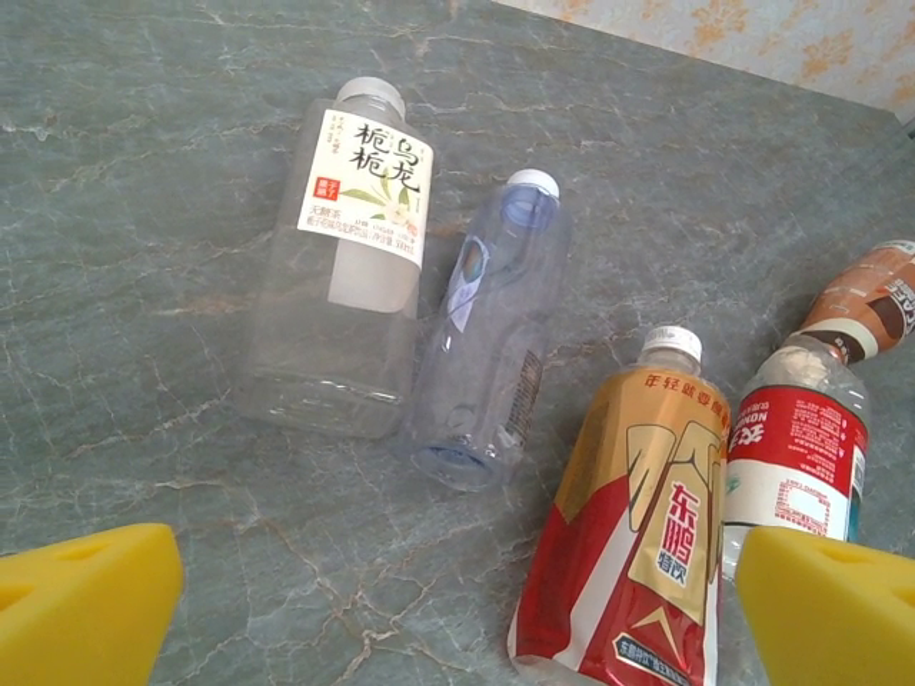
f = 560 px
Which way should a wrist camera swing, right or left, to re-center its view from the orange-and-red bottle at (644, 529) to the white-label bottle at (350, 272)?
left

Which of the orange-and-red bottle at (644, 529) or the white-label bottle at (350, 272) sits with a smaller gap to the image's lower border?
the orange-and-red bottle

If the robot's leftward approach in the camera view was meant to end in line with the brown bottle at (872, 293), which error did it make, stopped short or overshot?
overshot

If the arm swaps the places of the red-label bottle at (794, 465) and the white-label bottle at (350, 272), which way does the white-label bottle at (350, 272) travel in the image, left or right?
right

Suppose a straight sweep across the picture passes the brown bottle at (872, 293) and then the orange-and-red bottle at (644, 529). Does it end on the right or left side?
left

If the brown bottle at (872, 293) were picked up and set down right beside the orange-and-red bottle at (644, 529), would it have moved mostly away from the camera or toward the camera?
toward the camera

